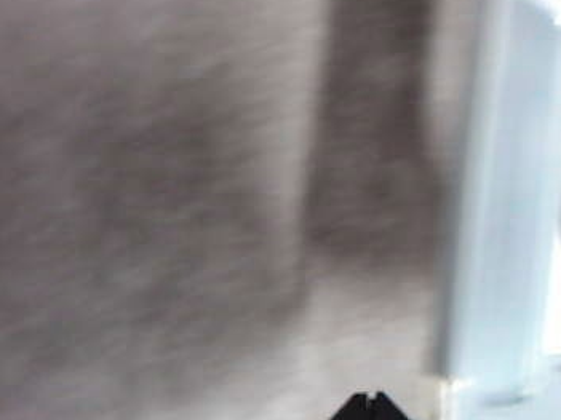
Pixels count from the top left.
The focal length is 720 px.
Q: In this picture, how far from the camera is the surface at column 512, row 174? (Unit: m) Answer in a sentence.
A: The surface at column 512, row 174 has a depth from the camera of 0.130 m.
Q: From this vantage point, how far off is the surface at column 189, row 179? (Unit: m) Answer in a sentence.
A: The camera sees the surface at column 189, row 179 at a depth of 0.141 m.
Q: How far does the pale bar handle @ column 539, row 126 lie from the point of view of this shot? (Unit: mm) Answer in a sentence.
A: Along the camera's viewing axis, the pale bar handle @ column 539, row 126 is 136 mm out.
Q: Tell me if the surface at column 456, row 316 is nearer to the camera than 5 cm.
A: no
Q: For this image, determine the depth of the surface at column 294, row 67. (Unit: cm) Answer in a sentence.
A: Measured from the camera, the surface at column 294, row 67 is 15.5 cm away.
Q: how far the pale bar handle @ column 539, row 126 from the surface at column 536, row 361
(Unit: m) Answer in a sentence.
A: The distance from the pale bar handle @ column 539, row 126 to the surface at column 536, row 361 is 0.045 m.
